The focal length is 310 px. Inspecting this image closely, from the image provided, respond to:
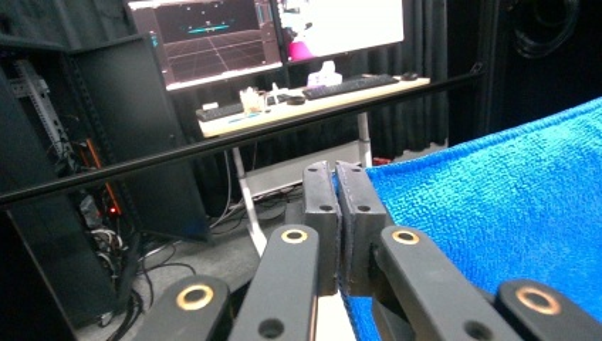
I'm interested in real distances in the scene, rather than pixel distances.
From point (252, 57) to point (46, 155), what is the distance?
90.9cm

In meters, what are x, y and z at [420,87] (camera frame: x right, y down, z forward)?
(0.473, -0.330, 1.215)

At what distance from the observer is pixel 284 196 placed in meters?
2.13

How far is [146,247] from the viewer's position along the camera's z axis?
71.28 inches

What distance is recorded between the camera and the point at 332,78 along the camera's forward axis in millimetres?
1485

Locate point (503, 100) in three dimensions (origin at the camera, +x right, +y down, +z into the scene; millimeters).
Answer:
(913, -320, 1384)

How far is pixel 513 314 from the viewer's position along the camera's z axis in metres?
0.05

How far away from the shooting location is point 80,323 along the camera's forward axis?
1.23m

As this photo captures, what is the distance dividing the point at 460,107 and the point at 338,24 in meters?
0.71

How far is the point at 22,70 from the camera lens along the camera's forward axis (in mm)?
1383

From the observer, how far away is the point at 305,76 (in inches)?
73.59

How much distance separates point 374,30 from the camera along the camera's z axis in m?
1.58

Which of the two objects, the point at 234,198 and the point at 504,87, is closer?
the point at 504,87

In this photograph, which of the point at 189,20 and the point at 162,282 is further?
the point at 162,282

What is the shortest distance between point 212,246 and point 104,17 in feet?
4.31

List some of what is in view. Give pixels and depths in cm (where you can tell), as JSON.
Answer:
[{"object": "blue towel", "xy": [499, 206]}, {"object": "black bar", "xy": [234, 138], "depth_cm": 98.4}]

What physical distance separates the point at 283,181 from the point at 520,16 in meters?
1.27

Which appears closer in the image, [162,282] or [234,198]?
[162,282]
